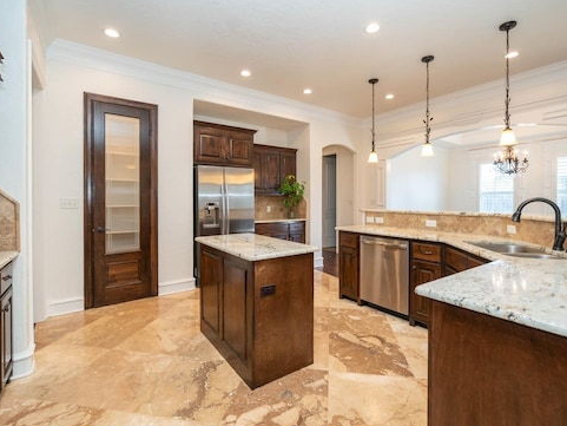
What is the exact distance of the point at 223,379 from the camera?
2.04m

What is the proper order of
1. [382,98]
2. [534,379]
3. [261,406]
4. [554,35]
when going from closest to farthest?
1. [534,379]
2. [261,406]
3. [554,35]
4. [382,98]

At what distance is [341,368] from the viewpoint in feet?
7.04

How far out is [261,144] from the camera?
17.6ft

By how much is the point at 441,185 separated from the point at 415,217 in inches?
207

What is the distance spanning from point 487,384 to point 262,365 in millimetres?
1356

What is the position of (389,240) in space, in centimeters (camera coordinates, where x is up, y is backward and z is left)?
(-28, -303, -113)

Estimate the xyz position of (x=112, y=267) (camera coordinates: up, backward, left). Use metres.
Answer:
(-0.62, -3.35, 1.99)

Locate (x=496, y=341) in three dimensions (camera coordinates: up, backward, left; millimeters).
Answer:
(-426, -957, -713)

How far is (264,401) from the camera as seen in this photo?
1814 mm

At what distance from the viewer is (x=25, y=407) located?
5.78 feet

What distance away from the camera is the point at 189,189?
3835 millimetres

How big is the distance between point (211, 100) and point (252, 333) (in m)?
3.35

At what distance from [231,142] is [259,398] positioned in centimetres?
344

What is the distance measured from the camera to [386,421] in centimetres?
166

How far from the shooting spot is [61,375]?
6.75ft

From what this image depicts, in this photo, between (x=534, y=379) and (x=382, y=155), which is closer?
(x=534, y=379)

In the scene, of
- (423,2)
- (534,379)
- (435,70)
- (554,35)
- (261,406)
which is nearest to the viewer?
(534,379)

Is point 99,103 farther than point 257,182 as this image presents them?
No

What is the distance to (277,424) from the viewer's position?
164 cm

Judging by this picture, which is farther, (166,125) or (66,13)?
(166,125)

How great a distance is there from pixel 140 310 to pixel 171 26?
298 centimetres

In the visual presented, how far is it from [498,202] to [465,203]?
788mm
